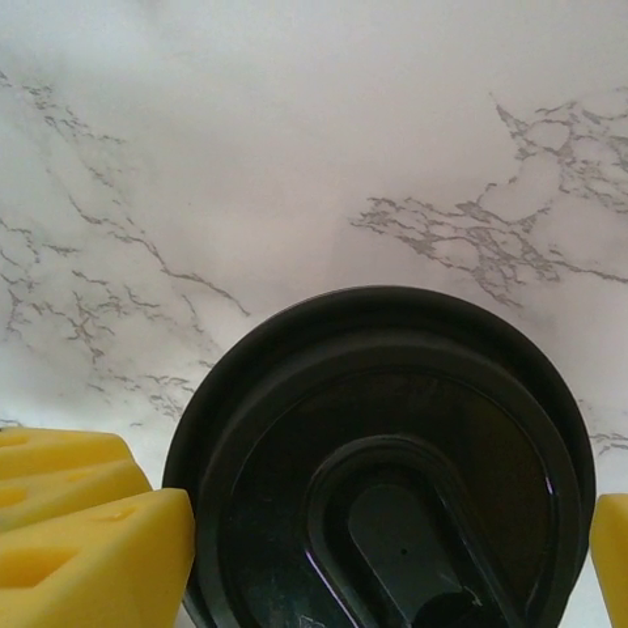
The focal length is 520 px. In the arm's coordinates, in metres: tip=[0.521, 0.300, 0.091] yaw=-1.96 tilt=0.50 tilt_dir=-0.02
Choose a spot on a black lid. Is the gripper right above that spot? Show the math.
Black lid: at (382, 461)
Where the gripper would land: (393, 516)
Error right in the picture: about -0.001 m
Error up in the picture: about 0.011 m
Picture right, in the arm's axes = (cos(yaw), sin(yaw)) = (cos(-1.96), sin(-1.96)) = (-0.379, -0.925)
Picture up, in the arm's axes = (-sin(yaw), cos(yaw)) = (0.925, -0.379)
Move = error right * picture right + error up * picture up = -0.001 * (-0.379, -0.925) + 0.011 * (0.925, -0.379) = (0.011, -0.003) m
Target = tip + move = (0.521, 0.300) + (0.011, -0.003) = (0.532, 0.297) m
Length of the move = sqrt(0.011^2 + (-0.003)^2) = 0.011 m
Lined up (within 0.02 m)? 0.011 < 0.02, so yes
